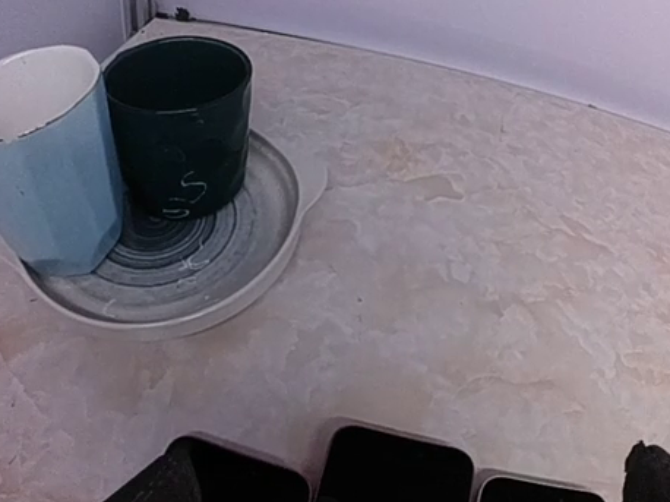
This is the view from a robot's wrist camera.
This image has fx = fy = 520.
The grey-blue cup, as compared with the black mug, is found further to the left in the image.
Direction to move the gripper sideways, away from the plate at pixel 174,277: right.
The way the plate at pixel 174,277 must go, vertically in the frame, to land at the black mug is up.
